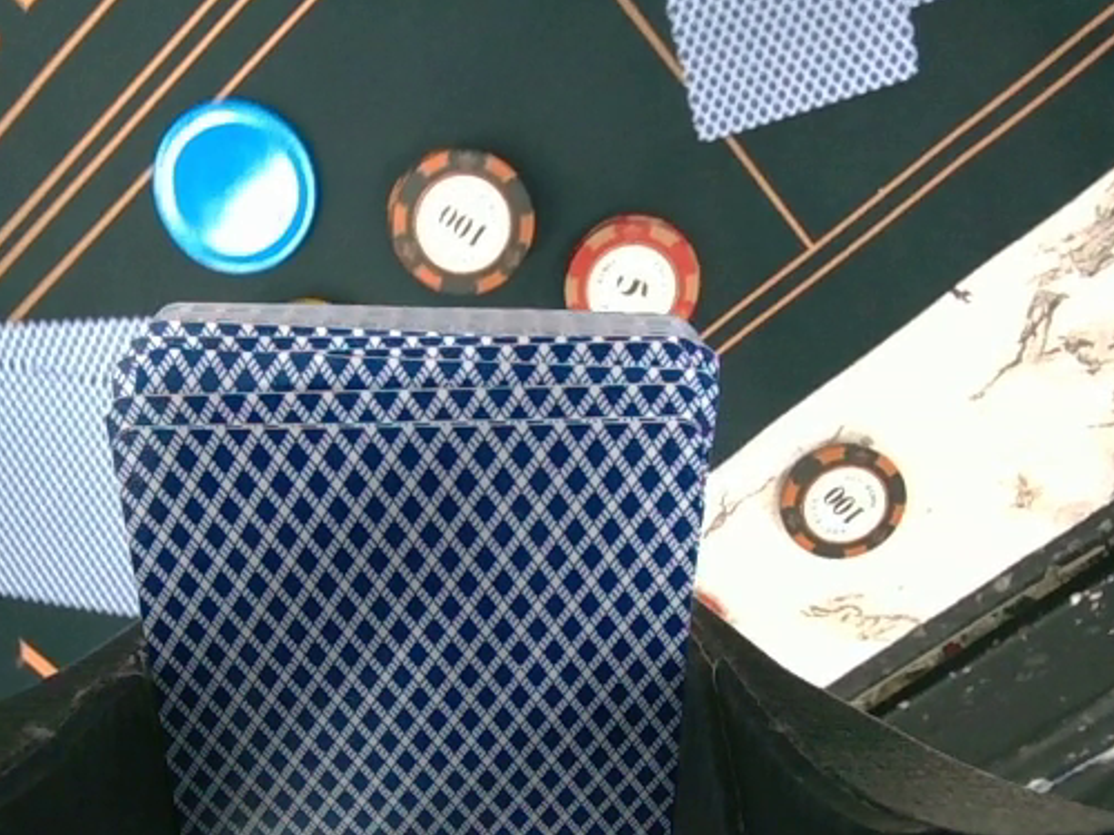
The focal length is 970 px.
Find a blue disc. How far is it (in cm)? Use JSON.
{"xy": [235, 177], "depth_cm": 28.9}
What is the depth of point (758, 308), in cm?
30.0
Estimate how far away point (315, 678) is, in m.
0.113
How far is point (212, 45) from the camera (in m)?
0.281
